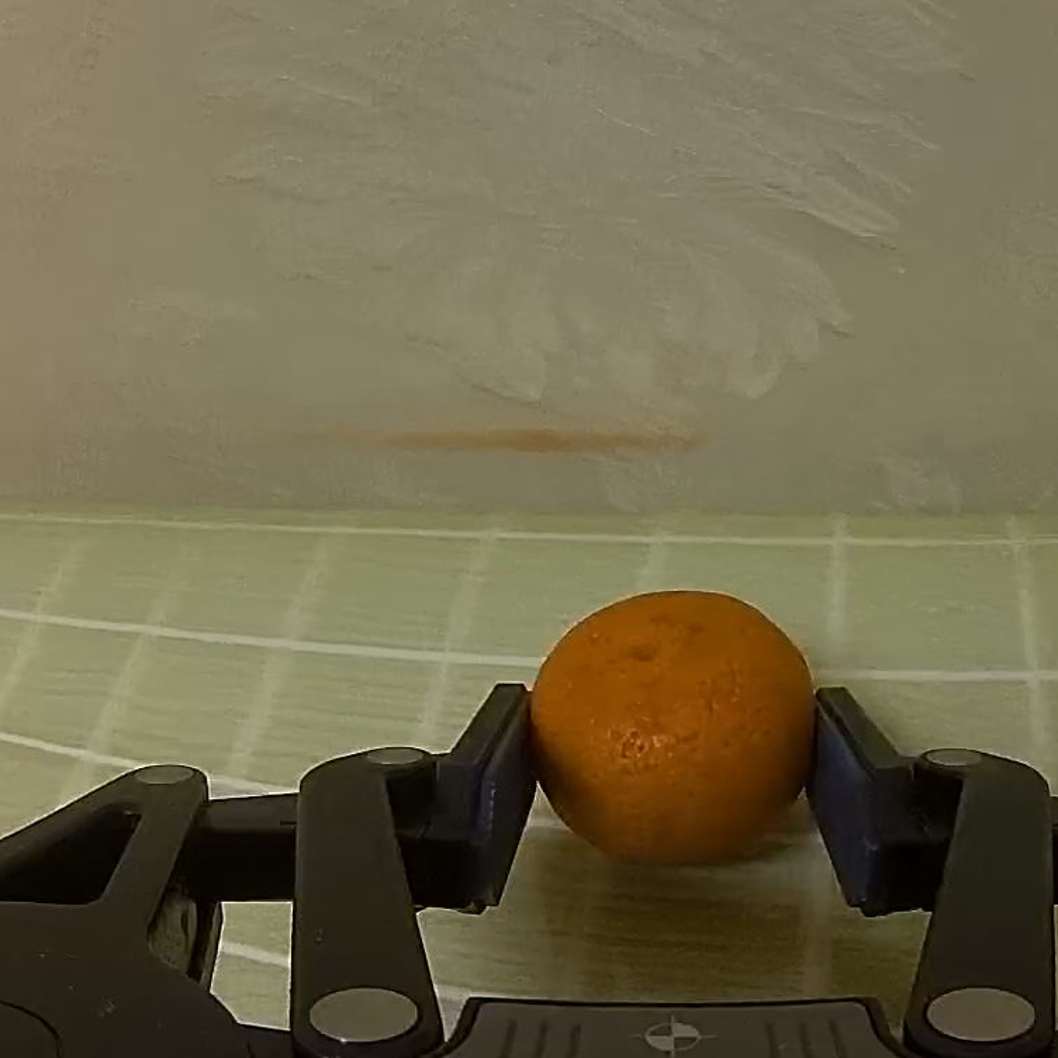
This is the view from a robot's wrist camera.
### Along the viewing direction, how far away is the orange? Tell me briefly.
Looks like 12.1 cm.

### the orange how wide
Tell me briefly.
Roughly 3.4 cm.

